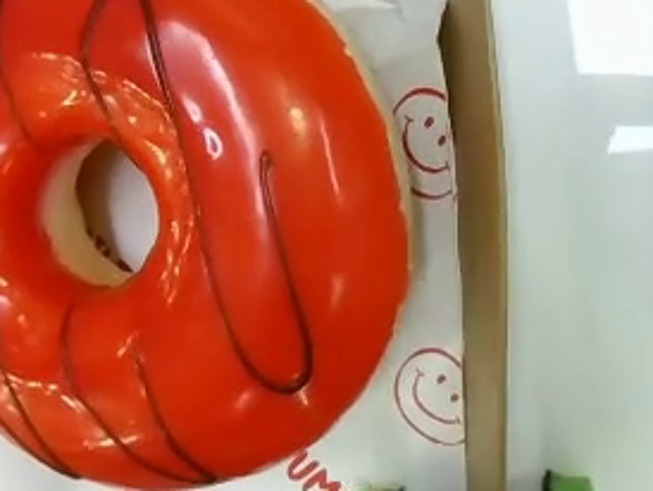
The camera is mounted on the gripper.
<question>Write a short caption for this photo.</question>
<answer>Glossy red donut with dark drizzle</answer>
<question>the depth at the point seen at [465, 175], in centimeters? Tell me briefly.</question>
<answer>Depth: 13.6 centimeters.</answer>
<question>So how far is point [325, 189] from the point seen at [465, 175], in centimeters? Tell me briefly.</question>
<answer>That's roughly 3.0 centimeters.</answer>
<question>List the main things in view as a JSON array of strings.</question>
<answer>["red glazed donut", "white paper with red smiley faces", "brown cardboard edge", "white surface", "small green object"]</answer>
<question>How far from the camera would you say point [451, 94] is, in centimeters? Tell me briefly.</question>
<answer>Depth: 13.6 centimeters.</answer>
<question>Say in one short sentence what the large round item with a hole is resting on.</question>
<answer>The donut is resting on white paper printed with red smiley faces.</answer>
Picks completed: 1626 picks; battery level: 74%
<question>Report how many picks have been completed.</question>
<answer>1626 picks have been completed.</answer>
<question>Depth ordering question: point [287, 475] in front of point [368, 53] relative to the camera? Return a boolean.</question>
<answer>False</answer>
